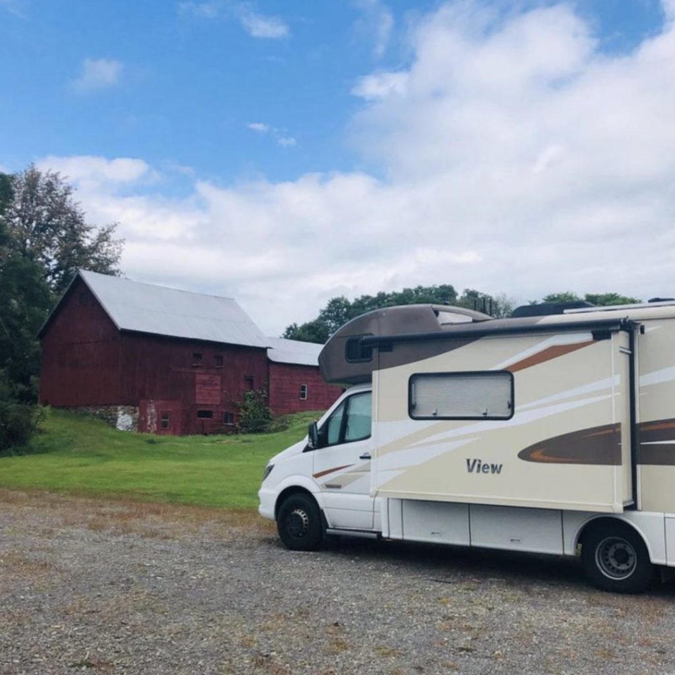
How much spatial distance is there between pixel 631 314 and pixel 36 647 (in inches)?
262

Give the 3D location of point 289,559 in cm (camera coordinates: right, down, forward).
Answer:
(-62, 283, 1073)

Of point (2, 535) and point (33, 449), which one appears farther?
point (33, 449)

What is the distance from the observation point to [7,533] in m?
12.9

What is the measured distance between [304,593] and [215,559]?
242 centimetres

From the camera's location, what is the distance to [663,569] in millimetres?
8906

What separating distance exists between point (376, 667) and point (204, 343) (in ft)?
132

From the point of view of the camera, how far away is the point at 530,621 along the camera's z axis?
7.68m

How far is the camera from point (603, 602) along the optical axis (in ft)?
28.0

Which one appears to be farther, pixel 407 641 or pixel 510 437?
pixel 510 437

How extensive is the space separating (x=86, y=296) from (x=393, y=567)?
120ft

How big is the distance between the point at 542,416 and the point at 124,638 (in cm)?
488

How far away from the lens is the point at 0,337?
141 ft

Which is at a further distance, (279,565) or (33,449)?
(33,449)

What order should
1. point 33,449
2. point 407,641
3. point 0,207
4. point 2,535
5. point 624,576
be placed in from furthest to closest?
point 0,207 > point 33,449 > point 2,535 > point 624,576 > point 407,641

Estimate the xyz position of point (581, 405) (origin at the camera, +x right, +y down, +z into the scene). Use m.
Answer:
(2.60, 0.73, 8.99)

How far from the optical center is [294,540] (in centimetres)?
1155

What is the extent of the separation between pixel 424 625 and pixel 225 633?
1.75 metres

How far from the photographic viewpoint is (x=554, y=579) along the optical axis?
9.81m

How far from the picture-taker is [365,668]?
615 cm

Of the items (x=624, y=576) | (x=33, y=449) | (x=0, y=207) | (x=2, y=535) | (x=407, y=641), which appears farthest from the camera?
(x=0, y=207)

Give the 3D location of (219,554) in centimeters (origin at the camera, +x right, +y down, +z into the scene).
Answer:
(-157, 288, 1123)

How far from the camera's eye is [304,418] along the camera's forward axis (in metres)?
46.3
